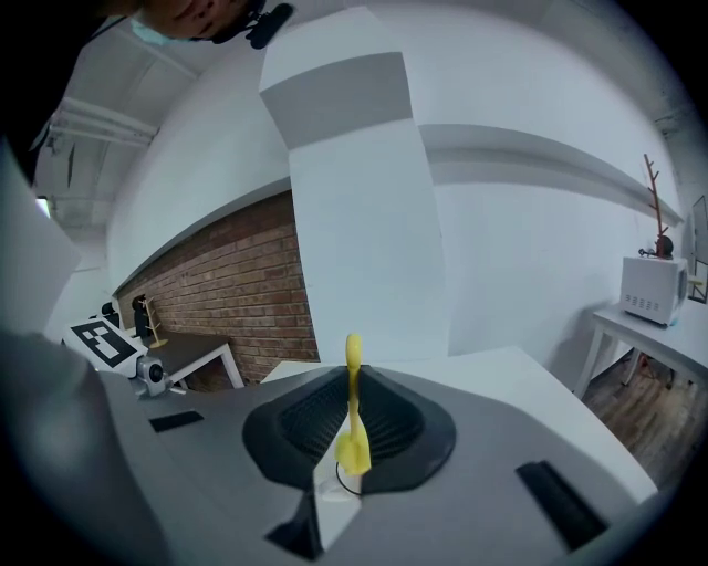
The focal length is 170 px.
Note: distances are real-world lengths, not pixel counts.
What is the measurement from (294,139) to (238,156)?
1.060ft

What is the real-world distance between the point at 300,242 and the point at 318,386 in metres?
0.447

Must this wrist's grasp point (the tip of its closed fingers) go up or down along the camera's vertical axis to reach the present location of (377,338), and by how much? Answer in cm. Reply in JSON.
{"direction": "down", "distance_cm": 10.4}

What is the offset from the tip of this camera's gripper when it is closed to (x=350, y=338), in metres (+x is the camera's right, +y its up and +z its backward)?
(0.003, 0.017, -0.001)

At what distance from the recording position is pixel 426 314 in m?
0.419

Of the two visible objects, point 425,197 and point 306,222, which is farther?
point 306,222

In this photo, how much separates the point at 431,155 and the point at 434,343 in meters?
0.632

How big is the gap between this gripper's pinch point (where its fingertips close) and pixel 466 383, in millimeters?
368

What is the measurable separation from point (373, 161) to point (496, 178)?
0.481 m

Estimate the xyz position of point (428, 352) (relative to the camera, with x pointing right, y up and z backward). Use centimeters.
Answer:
(20.6, -19.3, -43.1)

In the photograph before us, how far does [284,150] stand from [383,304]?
1.986 ft

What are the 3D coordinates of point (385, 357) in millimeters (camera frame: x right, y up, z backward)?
(87, -216, -461)

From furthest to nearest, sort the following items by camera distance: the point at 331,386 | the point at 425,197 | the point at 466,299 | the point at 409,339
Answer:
the point at 466,299 → the point at 409,339 → the point at 425,197 → the point at 331,386

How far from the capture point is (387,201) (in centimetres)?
39.6

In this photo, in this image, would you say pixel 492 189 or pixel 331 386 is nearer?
pixel 331 386

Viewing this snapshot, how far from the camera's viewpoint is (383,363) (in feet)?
1.504

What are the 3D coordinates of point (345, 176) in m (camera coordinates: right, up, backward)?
(-0.027, 0.289, -0.405)

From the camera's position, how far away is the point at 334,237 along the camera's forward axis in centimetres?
44.1

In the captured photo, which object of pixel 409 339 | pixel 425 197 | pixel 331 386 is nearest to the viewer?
pixel 331 386

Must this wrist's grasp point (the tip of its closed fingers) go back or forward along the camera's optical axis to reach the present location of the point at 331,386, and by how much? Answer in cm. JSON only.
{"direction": "back", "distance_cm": 1.9}

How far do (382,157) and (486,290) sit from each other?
563 mm

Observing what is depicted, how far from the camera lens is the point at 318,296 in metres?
0.479

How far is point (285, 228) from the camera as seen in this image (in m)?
0.645

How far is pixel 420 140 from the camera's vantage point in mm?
348

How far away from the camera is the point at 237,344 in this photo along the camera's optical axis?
822 mm

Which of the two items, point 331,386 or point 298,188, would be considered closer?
point 331,386

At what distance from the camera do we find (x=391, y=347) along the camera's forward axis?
1.488 ft
